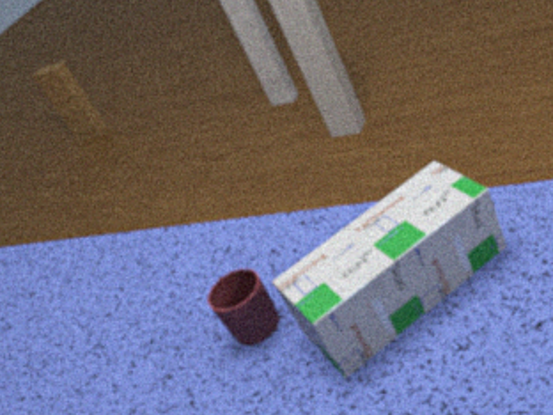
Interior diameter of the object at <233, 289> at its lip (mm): 57 millimetres
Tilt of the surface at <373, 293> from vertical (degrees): 1 deg
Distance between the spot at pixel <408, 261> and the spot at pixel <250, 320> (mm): 189 millimetres
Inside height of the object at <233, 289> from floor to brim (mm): 58 millimetres
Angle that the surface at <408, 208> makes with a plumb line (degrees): 90 deg
